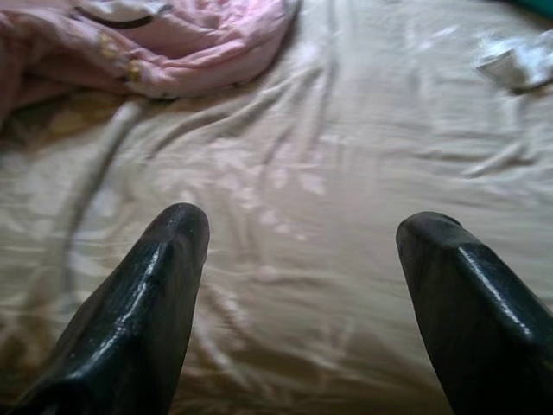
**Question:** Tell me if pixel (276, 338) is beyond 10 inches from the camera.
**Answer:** Yes

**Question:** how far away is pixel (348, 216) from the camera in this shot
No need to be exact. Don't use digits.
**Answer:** Seventeen inches

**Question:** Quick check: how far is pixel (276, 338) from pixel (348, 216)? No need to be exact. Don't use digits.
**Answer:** Seven inches

